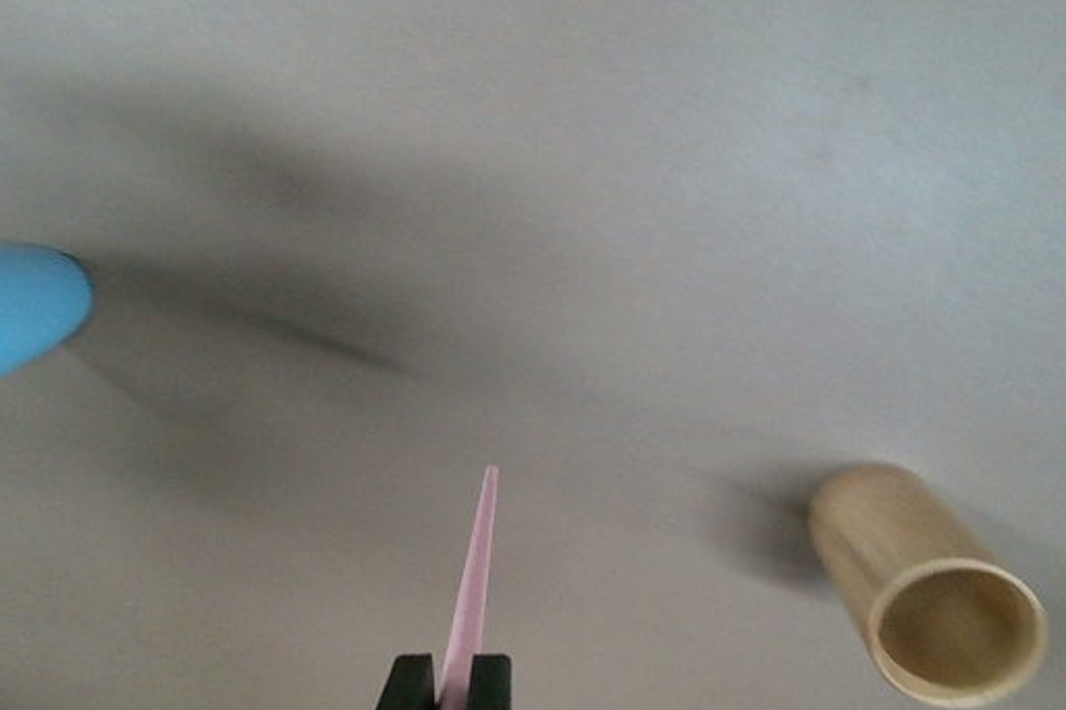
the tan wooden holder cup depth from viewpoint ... 17.2 in.
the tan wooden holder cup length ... 5.7 in.
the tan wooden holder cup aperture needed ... 2.9 in.
